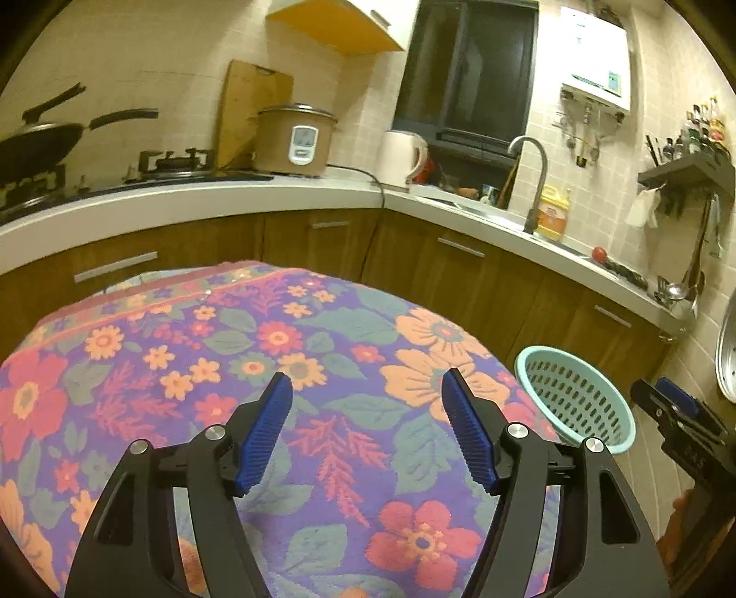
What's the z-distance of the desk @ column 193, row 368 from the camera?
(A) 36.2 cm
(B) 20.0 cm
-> B
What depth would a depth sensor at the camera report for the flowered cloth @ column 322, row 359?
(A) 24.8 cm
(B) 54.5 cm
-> A
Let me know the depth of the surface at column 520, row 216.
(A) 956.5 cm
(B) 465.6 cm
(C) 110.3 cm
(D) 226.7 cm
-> C
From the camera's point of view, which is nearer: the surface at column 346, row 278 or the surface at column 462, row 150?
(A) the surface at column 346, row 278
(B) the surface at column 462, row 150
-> A
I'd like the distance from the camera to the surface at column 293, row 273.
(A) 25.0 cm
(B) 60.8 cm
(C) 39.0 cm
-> C
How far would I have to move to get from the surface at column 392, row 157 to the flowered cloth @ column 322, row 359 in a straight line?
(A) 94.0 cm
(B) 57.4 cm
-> A
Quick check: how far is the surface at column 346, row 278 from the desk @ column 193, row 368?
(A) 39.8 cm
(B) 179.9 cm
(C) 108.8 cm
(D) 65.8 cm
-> D
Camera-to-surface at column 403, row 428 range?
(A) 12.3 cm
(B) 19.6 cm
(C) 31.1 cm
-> B
